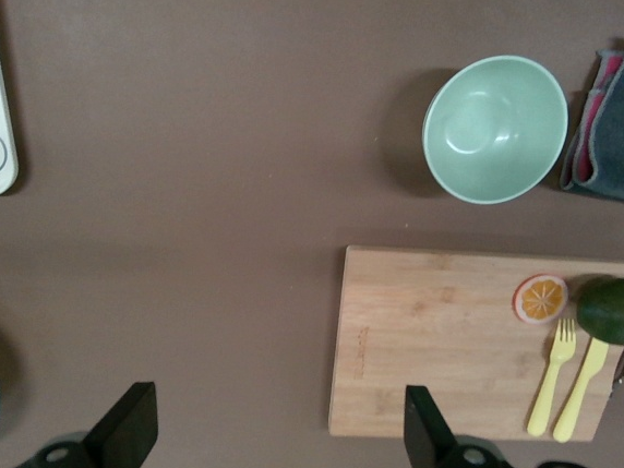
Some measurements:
Operator: How much jaw opening does the orange slice require? A rough figure will do. Tell me briefly.
Robot: About 6 cm, judging by the image.
Operator: Give me the direct distance from the orange slice at x=541, y=297 to the yellow fork at x=565, y=335. A rough figure will do. Tell me briefly.
Robot: Close to 6 cm.
Operator: Estimate depth: the orange slice. A rough figure will do. Tell me briefly.
Robot: Depth: 44 cm.
